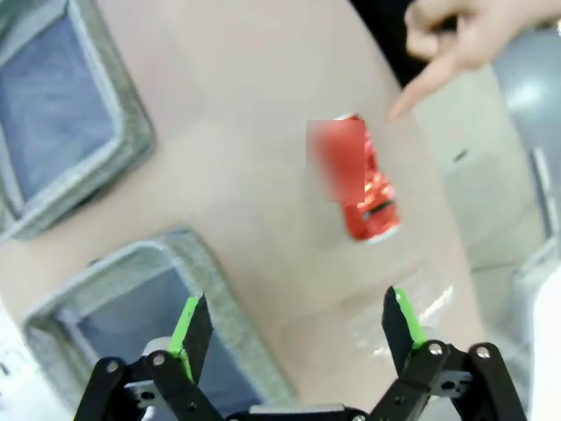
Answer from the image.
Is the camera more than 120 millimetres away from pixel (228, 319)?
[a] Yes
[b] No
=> a
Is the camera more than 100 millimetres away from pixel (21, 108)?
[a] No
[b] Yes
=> b
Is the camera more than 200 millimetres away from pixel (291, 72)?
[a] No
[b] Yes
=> b
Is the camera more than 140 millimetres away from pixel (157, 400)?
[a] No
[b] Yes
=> a
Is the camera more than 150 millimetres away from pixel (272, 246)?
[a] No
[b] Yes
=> b
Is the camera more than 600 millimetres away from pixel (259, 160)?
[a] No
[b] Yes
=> a
